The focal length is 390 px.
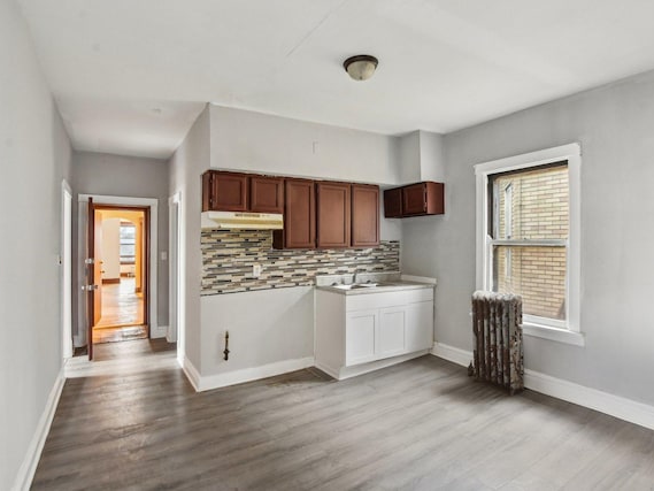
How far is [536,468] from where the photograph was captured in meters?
2.47

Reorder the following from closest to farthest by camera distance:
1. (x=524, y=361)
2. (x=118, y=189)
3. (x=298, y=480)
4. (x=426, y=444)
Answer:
(x=298, y=480) → (x=426, y=444) → (x=524, y=361) → (x=118, y=189)

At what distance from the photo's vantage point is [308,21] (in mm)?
2266

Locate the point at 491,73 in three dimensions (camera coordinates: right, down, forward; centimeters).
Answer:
(126, -132, 298)

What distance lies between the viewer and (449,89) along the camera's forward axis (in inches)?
129

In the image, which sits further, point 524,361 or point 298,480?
point 524,361

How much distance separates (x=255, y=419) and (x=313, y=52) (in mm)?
2789

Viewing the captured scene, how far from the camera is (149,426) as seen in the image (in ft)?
9.76

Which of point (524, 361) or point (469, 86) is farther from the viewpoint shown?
point (524, 361)

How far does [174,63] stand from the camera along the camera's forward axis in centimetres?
276

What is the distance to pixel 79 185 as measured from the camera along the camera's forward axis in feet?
17.0

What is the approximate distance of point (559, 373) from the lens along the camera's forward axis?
3.54m

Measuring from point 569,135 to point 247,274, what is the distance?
129 inches

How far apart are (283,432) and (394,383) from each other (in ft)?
4.69

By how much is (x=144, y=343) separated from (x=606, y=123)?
583cm

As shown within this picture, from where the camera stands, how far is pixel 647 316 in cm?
300

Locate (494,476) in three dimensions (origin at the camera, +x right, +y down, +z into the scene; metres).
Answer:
(1.02, 1.41, 2.37)

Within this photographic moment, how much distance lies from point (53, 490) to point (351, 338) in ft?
8.46

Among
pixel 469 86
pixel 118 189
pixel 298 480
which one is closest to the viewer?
pixel 298 480

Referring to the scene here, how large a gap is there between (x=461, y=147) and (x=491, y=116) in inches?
20.7

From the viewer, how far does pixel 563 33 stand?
244 centimetres

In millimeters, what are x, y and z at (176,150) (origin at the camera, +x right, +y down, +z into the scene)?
(-2016, -1276, 5131)

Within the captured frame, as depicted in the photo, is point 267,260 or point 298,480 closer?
point 298,480
